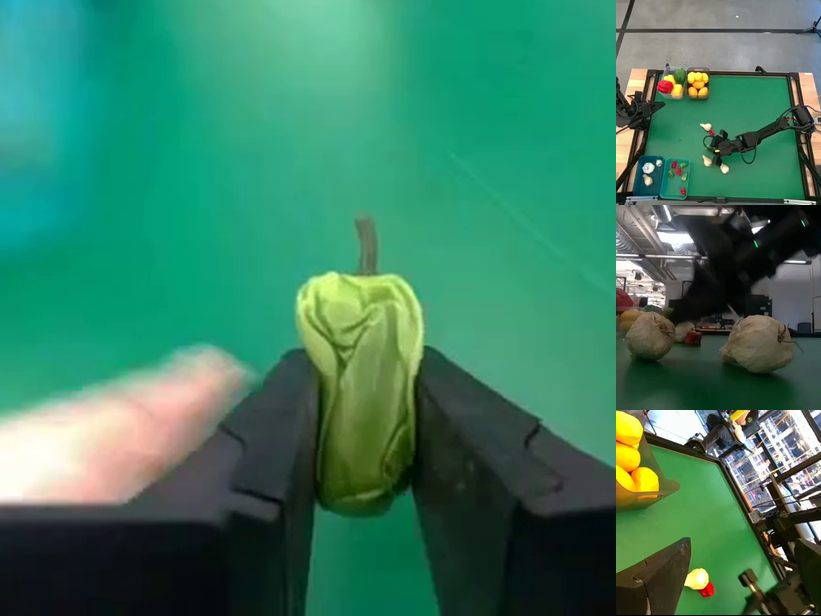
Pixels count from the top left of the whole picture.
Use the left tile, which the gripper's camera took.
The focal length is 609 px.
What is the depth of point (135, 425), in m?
0.12
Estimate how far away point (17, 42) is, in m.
0.17
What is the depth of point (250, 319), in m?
0.17
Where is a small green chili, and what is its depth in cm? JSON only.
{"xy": [363, 382], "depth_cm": 9.1}
